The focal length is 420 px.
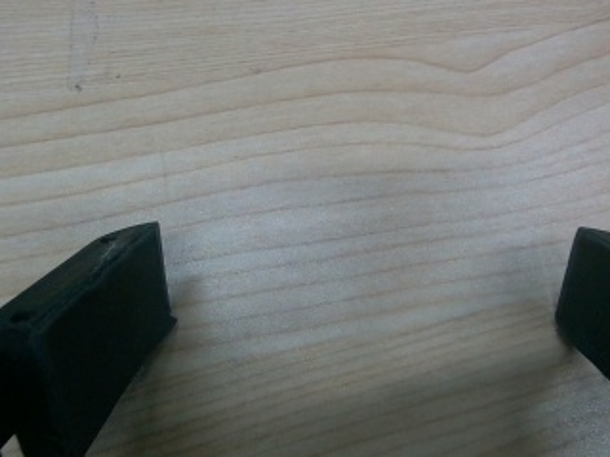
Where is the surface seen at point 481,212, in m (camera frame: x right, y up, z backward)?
(0.046, 0.004, -0.107)

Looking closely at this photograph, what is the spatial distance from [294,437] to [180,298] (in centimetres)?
4.1

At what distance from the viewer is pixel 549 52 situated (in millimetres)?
129

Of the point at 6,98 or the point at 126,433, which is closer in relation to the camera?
the point at 126,433

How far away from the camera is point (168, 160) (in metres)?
0.117

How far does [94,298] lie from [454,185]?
0.089m

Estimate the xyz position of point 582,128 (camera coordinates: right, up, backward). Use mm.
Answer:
(81, 29, -116)

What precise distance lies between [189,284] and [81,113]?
6.6cm

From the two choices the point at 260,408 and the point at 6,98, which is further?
the point at 6,98

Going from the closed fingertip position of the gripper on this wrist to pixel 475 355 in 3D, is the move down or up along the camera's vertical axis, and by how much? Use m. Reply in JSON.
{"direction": "down", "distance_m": 0.021}

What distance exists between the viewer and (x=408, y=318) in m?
0.096

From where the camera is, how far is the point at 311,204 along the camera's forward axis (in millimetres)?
109

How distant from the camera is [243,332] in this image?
96 mm

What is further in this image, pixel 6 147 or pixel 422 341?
pixel 6 147

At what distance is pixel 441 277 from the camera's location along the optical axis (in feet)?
0.327

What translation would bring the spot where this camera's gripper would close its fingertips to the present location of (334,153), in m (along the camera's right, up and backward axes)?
(-0.007, 0.029, -0.003)

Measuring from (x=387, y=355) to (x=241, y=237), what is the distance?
4.6 centimetres

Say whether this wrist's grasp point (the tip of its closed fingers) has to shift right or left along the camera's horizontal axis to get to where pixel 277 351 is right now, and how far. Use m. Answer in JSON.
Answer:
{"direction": "left", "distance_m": 0.021}

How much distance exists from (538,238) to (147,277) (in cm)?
9.2

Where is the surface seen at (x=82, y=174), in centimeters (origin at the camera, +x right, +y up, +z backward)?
(-6.1, 1.5, -11.6)

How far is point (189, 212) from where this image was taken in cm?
11.0

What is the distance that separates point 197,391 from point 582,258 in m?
0.083

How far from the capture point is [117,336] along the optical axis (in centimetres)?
7.1

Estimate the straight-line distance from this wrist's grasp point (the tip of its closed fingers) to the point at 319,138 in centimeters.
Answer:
3.5

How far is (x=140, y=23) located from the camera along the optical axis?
0.461 feet
